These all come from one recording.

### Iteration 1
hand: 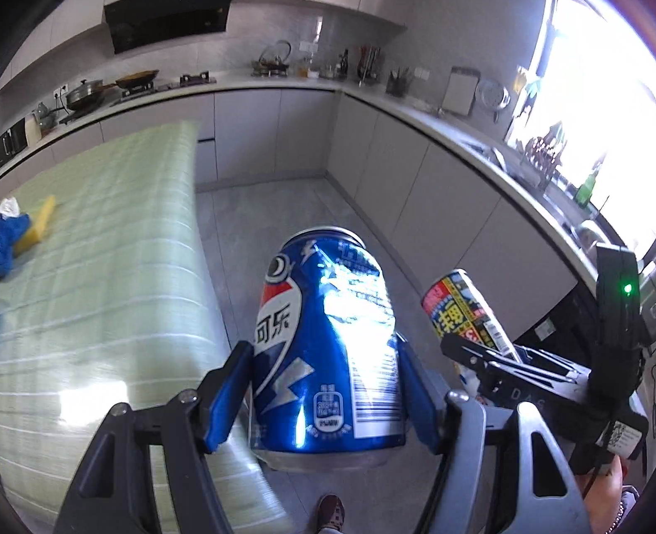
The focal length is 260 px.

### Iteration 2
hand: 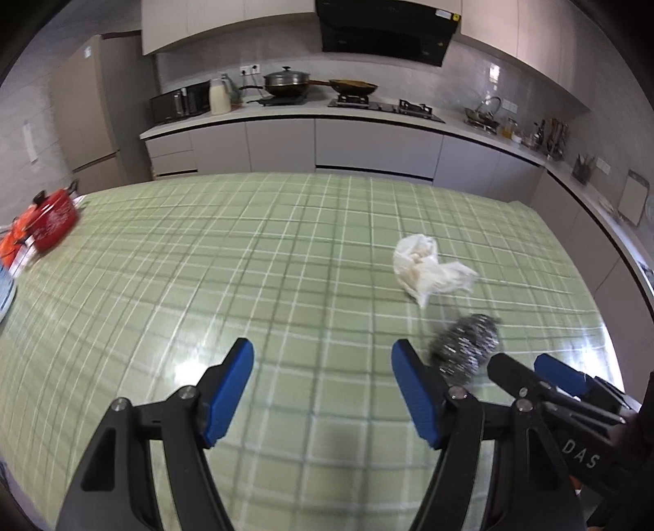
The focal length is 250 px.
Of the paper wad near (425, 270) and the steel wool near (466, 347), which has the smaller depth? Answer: The steel wool
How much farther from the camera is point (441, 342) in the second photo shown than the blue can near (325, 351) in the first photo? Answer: 0.084m
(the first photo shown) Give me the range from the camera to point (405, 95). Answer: ~1.631m
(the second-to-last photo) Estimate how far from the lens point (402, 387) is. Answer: ~0.090m
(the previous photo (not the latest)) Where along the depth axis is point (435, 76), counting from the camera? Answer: ~1.316m
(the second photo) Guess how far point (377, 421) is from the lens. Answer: ~0.162m
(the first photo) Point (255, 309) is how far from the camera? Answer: ~1.130m
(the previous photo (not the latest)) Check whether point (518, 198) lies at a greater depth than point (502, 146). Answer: No
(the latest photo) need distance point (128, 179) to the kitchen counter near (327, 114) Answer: ~1.534m
